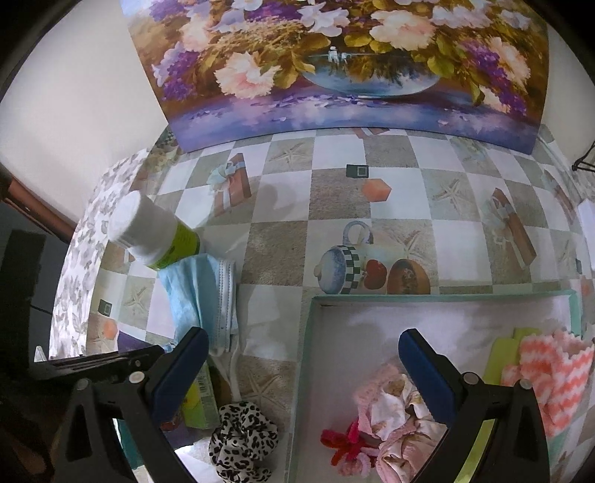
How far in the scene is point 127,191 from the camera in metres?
0.339

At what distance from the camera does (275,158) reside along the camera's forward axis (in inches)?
10.45

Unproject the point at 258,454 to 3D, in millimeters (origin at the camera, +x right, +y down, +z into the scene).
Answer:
(-33, 149, 127)

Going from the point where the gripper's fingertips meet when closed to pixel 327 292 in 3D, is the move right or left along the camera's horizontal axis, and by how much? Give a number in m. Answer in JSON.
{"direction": "right", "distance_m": 0.021}

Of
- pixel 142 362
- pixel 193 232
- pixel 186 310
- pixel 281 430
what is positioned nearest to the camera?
pixel 142 362

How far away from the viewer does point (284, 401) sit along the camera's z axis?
0.167 metres

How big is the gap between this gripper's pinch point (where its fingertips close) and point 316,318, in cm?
5.0

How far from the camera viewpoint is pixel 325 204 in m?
0.225

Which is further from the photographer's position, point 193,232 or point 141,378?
point 193,232

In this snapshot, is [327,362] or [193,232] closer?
[327,362]

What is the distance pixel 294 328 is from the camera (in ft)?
0.619

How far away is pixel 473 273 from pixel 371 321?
110mm

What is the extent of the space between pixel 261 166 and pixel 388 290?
0.675 feet

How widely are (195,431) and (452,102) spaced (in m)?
0.480

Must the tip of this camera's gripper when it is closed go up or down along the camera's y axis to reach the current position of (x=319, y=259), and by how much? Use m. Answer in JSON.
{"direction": "up", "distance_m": 0.039}

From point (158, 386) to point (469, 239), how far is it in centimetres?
25.3

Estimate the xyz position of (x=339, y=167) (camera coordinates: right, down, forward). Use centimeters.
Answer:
(4.3, -10.5, 23.8)

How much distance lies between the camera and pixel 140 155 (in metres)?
0.383

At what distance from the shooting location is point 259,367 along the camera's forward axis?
18.2cm

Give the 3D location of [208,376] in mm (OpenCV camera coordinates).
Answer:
(-82, 100, 171)

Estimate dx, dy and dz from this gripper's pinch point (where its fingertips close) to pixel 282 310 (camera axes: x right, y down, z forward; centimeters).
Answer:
(-1.7, 0.6, 6.7)

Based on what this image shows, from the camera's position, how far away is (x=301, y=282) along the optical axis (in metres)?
0.202

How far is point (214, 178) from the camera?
10.99 inches

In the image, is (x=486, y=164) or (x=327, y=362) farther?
(x=486, y=164)

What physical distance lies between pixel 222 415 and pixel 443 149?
37.2 cm

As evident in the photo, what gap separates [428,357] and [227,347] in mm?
170

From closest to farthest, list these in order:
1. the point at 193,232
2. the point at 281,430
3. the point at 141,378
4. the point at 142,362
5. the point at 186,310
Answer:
the point at 141,378 → the point at 142,362 → the point at 281,430 → the point at 186,310 → the point at 193,232
